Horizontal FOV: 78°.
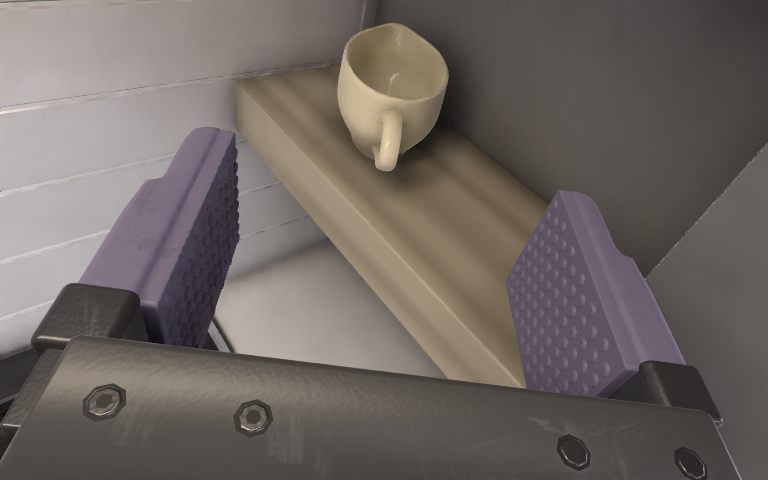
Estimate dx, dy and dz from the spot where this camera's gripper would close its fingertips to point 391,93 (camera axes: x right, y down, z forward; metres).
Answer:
(0.006, -0.142, 0.350)

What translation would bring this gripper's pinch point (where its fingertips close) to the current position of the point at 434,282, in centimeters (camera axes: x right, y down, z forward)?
(3.5, 3.7, 20.6)

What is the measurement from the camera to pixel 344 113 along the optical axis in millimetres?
394

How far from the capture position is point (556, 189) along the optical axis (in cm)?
42.1

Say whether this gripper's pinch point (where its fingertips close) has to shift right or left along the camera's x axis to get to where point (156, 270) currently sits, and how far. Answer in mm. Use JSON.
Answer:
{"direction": "left", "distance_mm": 40}

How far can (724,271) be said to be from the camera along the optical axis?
18.0 cm

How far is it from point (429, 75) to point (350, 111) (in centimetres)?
11.3

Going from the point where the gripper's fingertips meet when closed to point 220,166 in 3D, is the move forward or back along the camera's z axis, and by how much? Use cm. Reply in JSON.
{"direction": "back", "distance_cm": 2.8}

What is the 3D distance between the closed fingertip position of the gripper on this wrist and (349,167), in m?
0.288

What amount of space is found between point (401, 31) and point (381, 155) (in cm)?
19.0

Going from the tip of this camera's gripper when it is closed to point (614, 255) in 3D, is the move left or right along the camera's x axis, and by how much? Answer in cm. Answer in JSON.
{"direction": "right", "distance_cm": 5.1}

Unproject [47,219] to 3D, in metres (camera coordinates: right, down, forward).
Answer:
(-0.322, -0.020, 0.454)

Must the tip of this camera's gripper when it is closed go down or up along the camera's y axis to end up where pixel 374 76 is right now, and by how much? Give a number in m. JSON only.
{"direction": "up", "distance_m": 0.157}

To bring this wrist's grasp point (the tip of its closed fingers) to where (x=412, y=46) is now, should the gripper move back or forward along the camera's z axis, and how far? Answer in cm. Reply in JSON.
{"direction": "forward", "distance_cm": 32.9}

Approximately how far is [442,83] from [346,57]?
86mm

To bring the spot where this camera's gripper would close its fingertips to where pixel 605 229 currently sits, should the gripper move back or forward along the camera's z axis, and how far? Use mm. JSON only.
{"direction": "back", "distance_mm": 17}

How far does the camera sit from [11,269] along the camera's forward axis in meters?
0.465

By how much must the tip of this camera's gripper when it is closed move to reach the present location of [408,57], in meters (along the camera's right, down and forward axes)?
(0.023, -0.173, 0.337)

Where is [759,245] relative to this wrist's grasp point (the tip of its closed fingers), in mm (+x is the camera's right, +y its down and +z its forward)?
(131, 9, 37)

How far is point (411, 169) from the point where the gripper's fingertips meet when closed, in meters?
0.303
